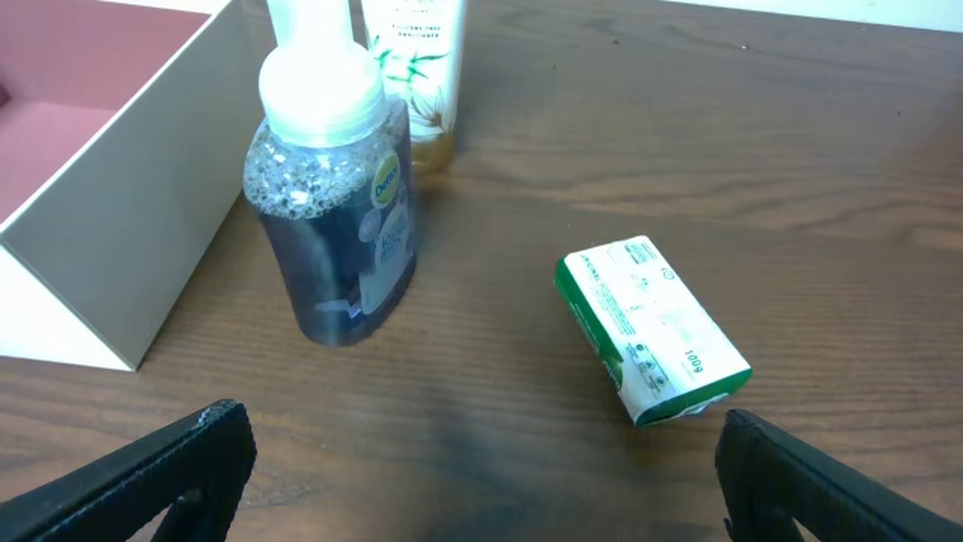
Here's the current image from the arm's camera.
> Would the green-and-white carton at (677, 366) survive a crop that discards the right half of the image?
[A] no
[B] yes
[A] no
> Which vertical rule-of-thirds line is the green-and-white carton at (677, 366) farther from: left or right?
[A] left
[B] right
[A] left
